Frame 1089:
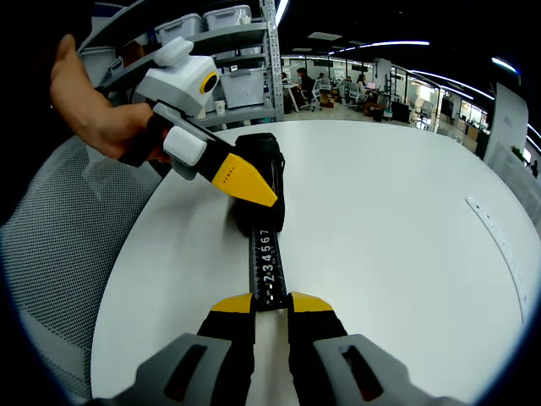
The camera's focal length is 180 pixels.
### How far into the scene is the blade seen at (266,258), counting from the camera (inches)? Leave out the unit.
5.6

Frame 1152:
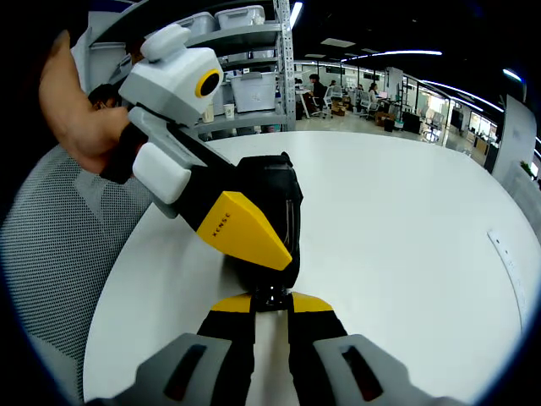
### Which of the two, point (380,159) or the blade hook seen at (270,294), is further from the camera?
point (380,159)

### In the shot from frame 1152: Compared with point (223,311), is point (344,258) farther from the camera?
yes

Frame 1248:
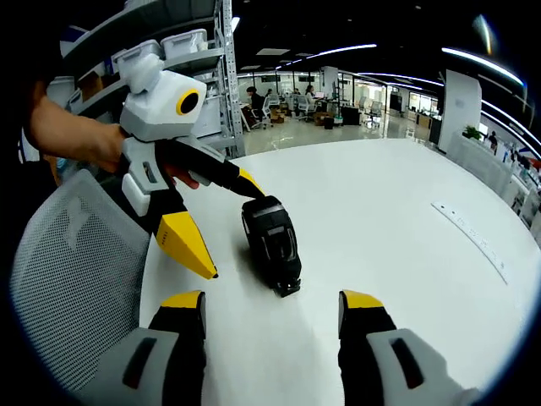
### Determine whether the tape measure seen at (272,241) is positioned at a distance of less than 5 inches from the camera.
no

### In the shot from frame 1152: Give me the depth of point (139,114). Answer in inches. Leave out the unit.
3.0

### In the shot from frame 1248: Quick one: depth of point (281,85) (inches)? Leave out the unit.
197.4

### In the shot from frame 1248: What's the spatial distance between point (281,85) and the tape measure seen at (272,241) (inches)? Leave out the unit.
253.0

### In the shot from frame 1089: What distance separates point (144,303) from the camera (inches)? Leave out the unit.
4.9

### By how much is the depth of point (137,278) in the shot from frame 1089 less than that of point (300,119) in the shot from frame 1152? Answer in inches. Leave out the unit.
153.4

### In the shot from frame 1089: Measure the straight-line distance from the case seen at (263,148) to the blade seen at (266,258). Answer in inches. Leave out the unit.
3.7

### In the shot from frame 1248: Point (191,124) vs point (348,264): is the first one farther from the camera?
no

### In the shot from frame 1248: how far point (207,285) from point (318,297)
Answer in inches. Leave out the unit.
5.5

